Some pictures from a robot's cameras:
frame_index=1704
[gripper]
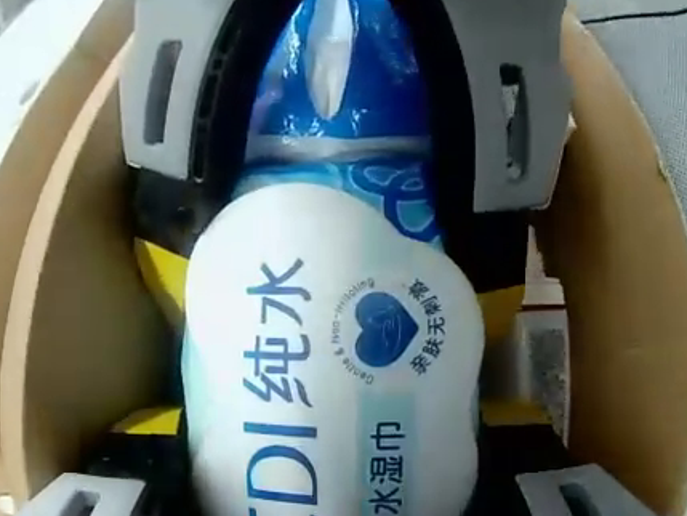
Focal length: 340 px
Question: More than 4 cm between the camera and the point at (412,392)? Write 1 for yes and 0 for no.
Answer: 1

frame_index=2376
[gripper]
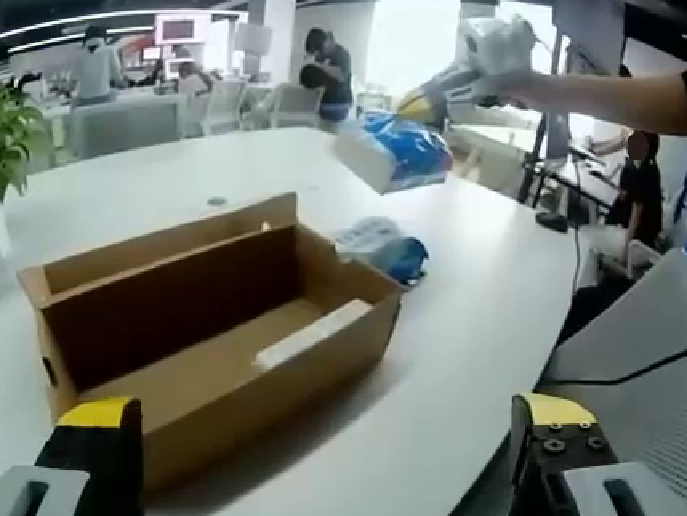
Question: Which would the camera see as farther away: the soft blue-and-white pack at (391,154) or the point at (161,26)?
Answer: the point at (161,26)

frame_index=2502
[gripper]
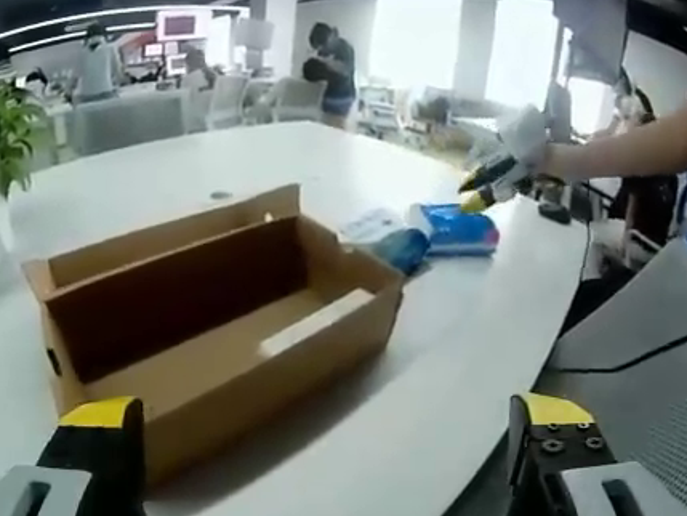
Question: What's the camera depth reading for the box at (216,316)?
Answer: 34.8 cm

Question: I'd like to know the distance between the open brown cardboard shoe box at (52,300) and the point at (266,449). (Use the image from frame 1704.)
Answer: 5.9 cm

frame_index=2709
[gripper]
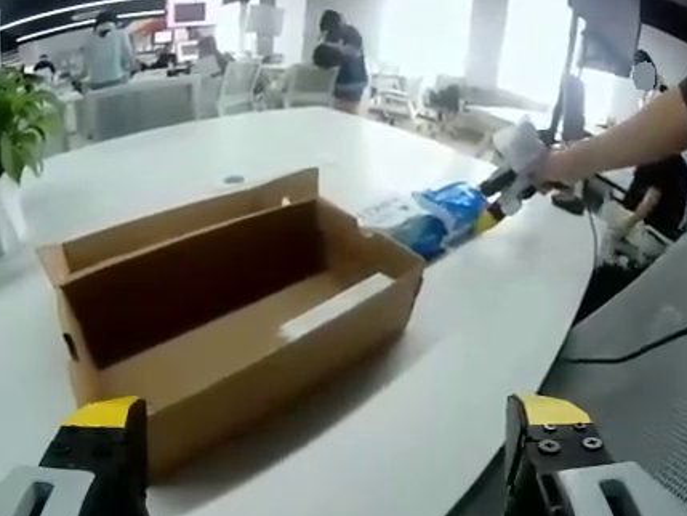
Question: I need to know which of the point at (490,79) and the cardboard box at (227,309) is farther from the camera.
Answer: the point at (490,79)

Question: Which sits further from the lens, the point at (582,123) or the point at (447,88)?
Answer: the point at (447,88)

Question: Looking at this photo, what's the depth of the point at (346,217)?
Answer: 35.6 cm

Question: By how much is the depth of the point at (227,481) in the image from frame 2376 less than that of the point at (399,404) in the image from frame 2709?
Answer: 7.0 cm

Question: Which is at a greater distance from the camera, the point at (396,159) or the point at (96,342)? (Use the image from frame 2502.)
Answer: the point at (396,159)

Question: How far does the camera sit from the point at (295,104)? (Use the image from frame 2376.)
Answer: 282.2 cm

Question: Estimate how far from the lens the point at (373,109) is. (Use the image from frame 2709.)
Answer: 423.2 cm

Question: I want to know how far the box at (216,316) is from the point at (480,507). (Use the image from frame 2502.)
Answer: 31.9 cm

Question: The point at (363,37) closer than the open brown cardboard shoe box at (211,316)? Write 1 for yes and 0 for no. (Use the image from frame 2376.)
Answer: 0

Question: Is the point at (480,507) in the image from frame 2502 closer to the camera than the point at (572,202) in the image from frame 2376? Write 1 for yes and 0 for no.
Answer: 1

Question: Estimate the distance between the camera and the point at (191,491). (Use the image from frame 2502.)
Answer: 18.9 cm

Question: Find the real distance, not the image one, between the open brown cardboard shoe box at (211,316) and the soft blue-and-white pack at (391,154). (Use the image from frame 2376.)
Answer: 25.8 cm

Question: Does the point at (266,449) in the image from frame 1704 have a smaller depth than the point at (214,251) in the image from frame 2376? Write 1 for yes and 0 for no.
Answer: 1

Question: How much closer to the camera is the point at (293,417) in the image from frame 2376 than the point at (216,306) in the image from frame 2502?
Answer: 7.8 cm

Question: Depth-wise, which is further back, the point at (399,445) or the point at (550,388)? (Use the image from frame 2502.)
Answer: the point at (550,388)

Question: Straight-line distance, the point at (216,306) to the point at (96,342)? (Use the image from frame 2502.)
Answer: 13.6 cm

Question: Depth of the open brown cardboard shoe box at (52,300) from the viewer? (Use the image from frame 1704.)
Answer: 5.4 cm

